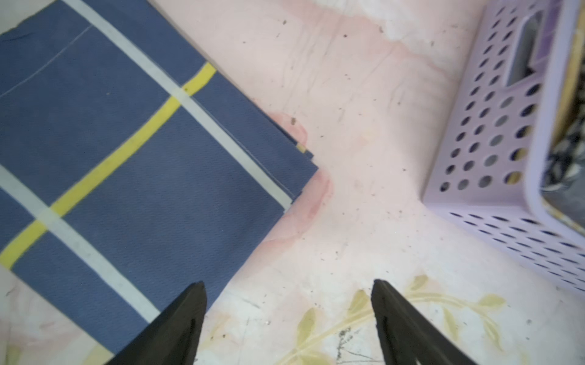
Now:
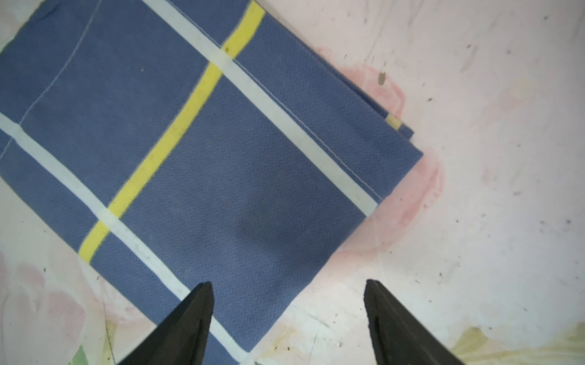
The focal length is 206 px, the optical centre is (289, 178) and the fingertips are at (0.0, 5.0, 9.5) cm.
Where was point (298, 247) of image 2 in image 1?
[235, 236]
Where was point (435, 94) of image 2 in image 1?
[325, 133]
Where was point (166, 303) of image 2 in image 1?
[102, 300]
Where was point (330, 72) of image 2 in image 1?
[260, 113]
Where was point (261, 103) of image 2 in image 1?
[210, 128]
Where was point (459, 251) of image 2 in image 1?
[346, 234]
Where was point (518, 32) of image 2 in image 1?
[363, 104]
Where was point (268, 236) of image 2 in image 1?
[211, 229]
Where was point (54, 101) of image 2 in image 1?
[5, 108]
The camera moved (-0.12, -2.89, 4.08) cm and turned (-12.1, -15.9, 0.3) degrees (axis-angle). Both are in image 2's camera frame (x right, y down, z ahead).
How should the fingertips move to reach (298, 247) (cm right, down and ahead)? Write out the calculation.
In image 1: (235, 236)
Lens distortion: small
Corrected for the turn = (235, 236) rotated by (12.1, 15.9, -0.3) degrees = (295, 190)
Shift in y = 190 - 247 = -57 px
Pixels from centre = 190 - 178 = 12 px
Depth = (focal length * move down - pixels from centre * move ahead) / shift = (206 * (-2.89) - 12 * 4.08) / (-57) = (-595.34 - 48.96) / (-57) = -644.3 / (-57) = 11.3 cm
Right of the camera ~ 0.5 cm
Down from the camera ~ 3.6 cm
From the fingertips = (right, down, depth) - fingertips = (0.5, 3.6, 11.3) - (0.0, 5.0, 9.5) = (0.5, -1.4, 1.8) cm
Is that point where the fingertips would close? no
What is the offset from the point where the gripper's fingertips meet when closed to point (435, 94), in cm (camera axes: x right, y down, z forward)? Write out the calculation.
In image 1: (325, 133)
Lens distortion: small
Corrected for the turn = (325, 133) rotated by (12.1, 15.9, -0.3) degrees = (394, 77)
Shift in x = 394 - 435 = -41 px
Pixels from centre = 394 - 289 = 105 px
Depth = (focal length * move right - pixels from centre * move ahead) / shift = (206 * (-0.12) - 105 * 4.08) / (-41) = (-24.72 - 428.4) / (-41) = -453.12 / (-41) = 11.1 cm
Right of the camera ~ 8.0 cm
Down from the camera ~ -4.2 cm
From the fingertips = (right, down, depth) - fingertips = (8.0, -4.2, 11.1) - (0.0, 5.0, 9.5) = (8.0, -9.2, 1.6) cm
Is that point where the fingertips would close? no
